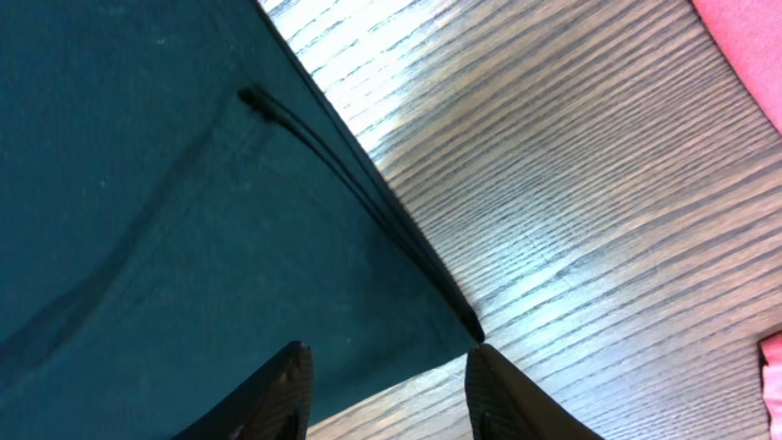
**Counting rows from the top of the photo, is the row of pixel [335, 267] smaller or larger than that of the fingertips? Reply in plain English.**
The row number is smaller for pixel [335, 267].

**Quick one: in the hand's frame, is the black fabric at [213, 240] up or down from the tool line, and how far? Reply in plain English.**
The gripper's vertical error to the black fabric at [213, 240], expressed in its own frame, is 2.2 cm down.

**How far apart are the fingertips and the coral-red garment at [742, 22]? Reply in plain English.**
The straight-line distance between the gripper tips and the coral-red garment at [742, 22] is 17.6 cm.

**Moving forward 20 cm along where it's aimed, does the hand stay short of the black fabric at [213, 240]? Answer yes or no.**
No.

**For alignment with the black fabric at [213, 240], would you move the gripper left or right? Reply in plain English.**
With the gripper as reference, the black fabric at [213, 240] sits to the left.

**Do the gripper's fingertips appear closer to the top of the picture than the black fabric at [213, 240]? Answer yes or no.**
No.

